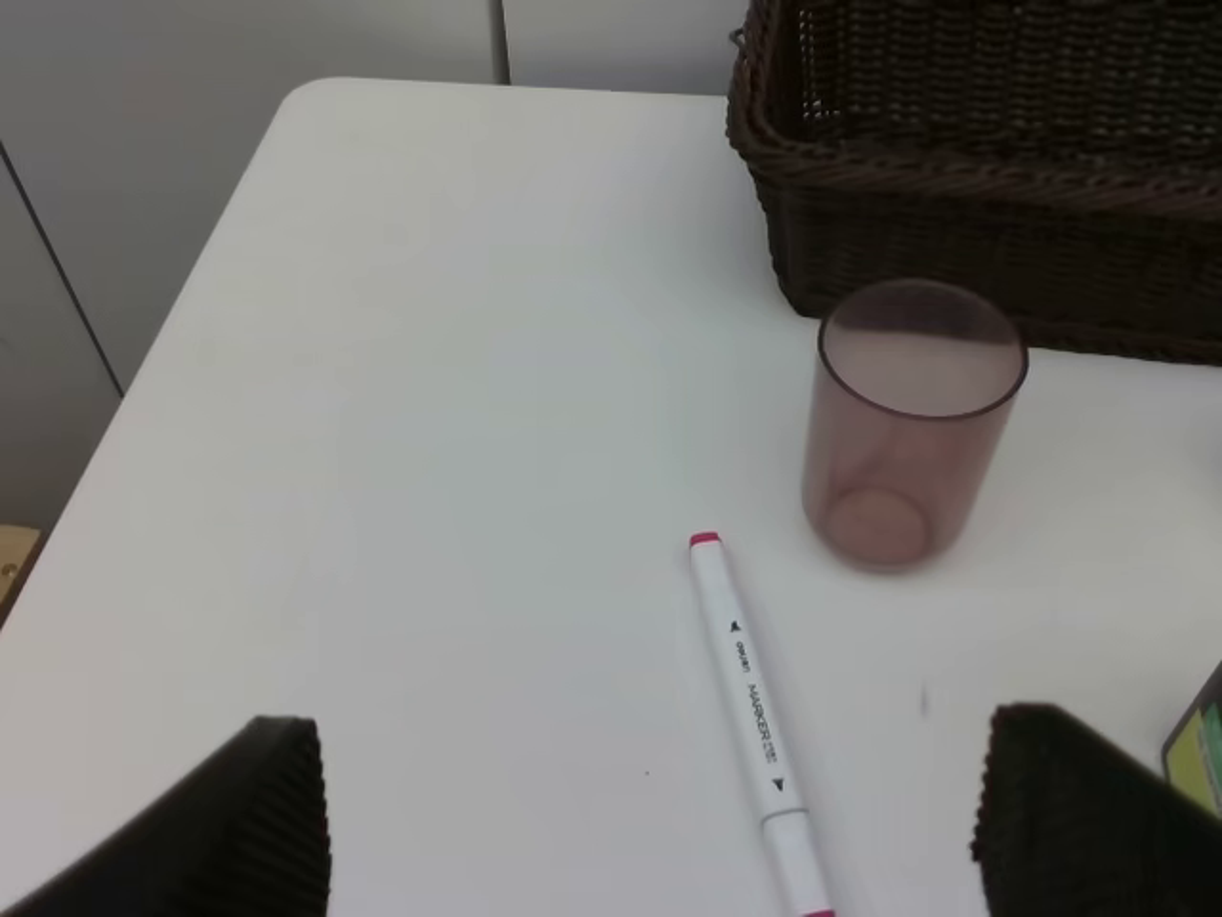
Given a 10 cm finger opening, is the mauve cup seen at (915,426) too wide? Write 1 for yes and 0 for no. 0
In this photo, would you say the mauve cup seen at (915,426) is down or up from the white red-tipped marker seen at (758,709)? up
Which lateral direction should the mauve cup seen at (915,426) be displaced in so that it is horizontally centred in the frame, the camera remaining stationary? left
